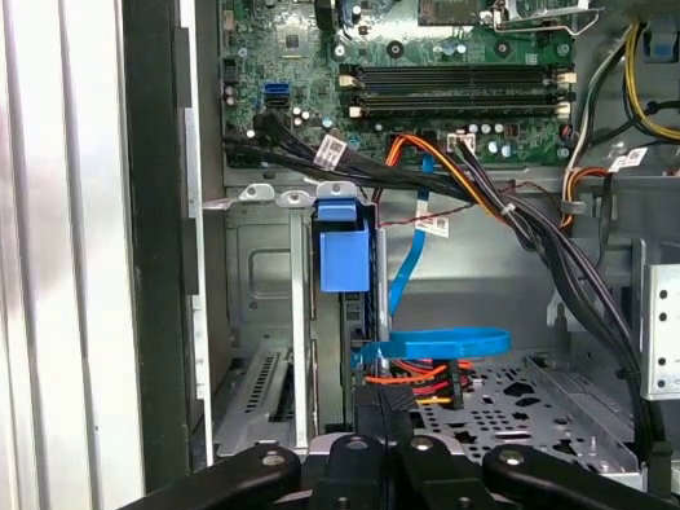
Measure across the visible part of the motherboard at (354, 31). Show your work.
Real size ≈ 24.0 cm
Opposite edges: (223, 31), (569, 31)
Apparent size = 569 - 223 = 346 px
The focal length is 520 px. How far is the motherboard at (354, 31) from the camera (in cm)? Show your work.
Depth = focal length * real size / apparent size = 520 * 24.0 / 346 = 36.1 cm
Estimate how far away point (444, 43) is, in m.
0.356
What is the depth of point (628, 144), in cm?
37.1
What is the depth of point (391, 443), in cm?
12.4
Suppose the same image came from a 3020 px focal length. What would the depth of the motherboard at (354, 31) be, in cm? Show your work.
Depth = focal length * real size / apparent size = 3020 * 24.0 / 346 = 209.5 cm
